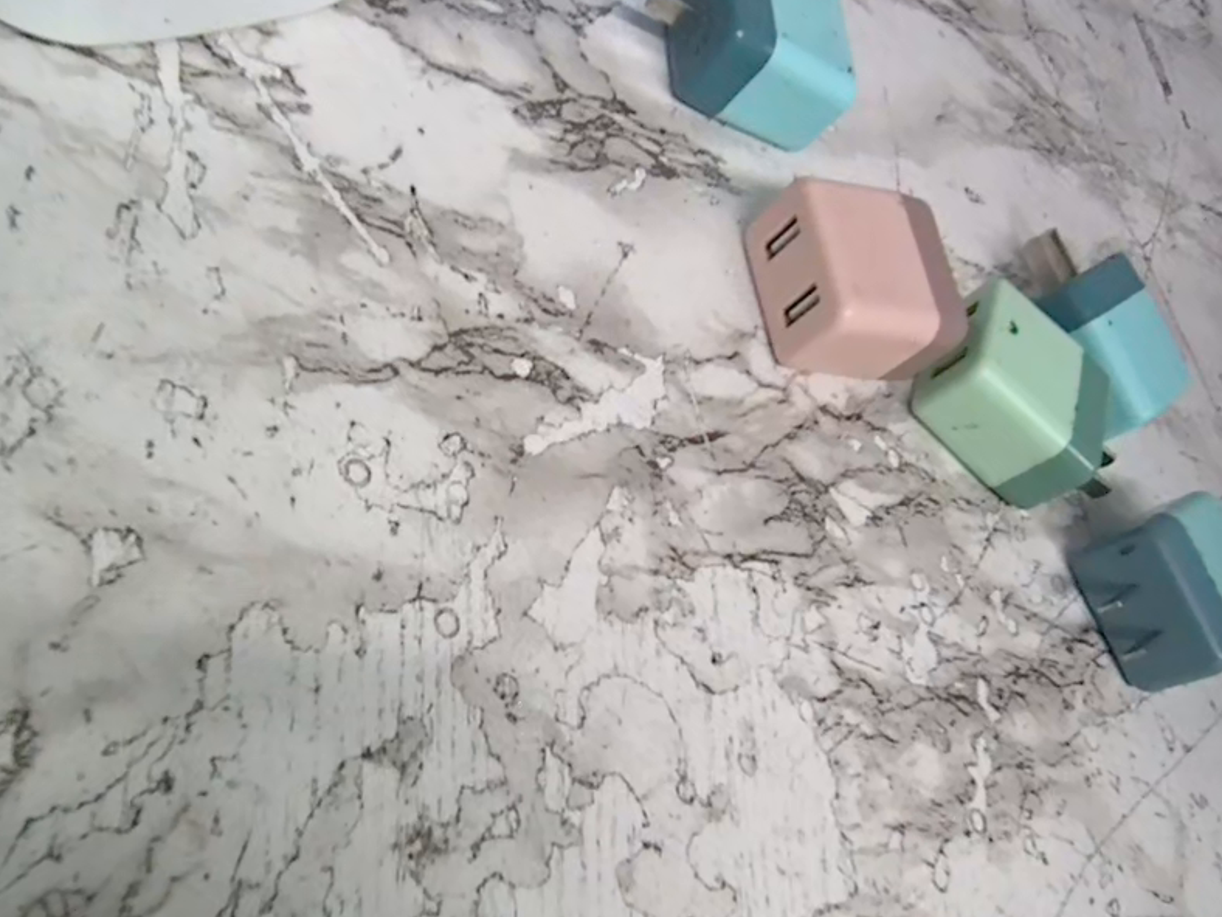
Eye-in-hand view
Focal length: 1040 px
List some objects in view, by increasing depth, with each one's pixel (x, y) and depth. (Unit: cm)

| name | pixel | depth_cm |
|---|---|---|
| pink plug adapter | [850, 281] | 24.7 |
| blue plug adapter | [1108, 307] | 30.5 |

